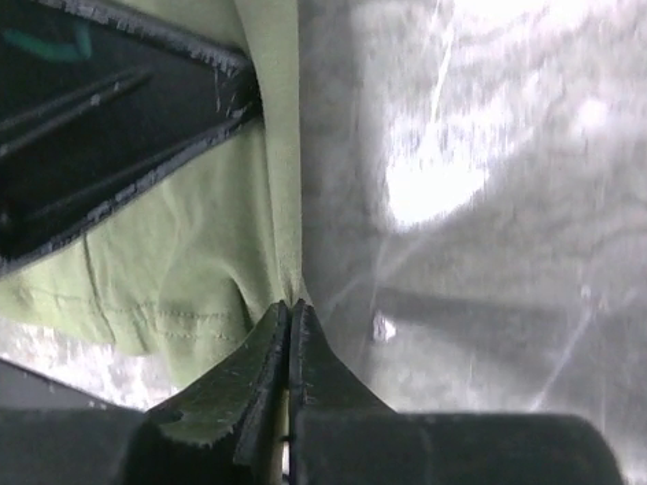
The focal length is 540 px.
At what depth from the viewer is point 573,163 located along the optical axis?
4.66 inches

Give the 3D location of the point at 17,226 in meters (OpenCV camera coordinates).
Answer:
(-0.068, -0.004, 0.117)

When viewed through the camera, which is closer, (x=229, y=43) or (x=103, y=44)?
(x=103, y=44)

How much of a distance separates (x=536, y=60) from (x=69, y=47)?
0.099 metres

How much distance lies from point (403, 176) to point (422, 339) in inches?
1.87

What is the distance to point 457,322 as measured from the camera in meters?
0.147

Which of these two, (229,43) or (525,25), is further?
(229,43)

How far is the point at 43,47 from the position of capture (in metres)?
0.110

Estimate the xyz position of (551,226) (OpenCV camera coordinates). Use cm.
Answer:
(5.3, -0.4, 12.5)

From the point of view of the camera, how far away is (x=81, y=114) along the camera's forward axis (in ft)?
0.388

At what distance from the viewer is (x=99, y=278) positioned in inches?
8.83

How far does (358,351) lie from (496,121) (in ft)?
0.271

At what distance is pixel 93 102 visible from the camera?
0.390 ft

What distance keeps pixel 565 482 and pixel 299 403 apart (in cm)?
5.4

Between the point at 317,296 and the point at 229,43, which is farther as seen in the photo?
the point at 317,296

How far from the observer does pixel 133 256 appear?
0.686 feet

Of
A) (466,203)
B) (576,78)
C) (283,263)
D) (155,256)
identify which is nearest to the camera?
(576,78)

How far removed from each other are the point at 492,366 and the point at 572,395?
2.0 centimetres

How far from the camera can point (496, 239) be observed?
13.3 cm

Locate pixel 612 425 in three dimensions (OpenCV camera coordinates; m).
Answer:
(0.071, 0.045, 0.131)

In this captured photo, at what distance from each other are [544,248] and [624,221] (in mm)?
18

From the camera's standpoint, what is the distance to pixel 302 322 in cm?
12.6

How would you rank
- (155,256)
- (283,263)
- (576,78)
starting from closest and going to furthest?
(576,78)
(283,263)
(155,256)
